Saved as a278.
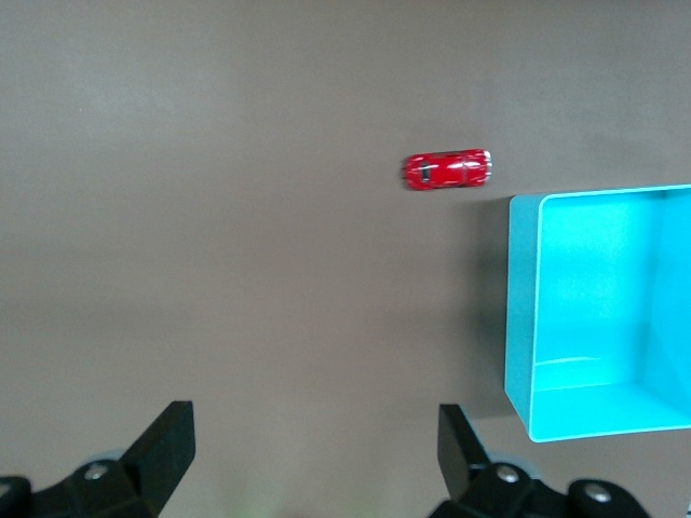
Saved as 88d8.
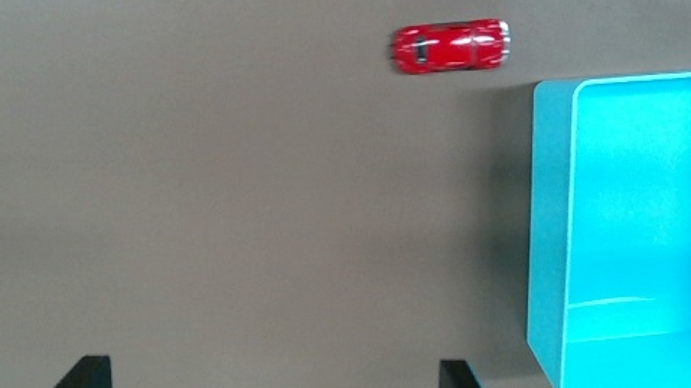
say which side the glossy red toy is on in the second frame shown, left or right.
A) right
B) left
A
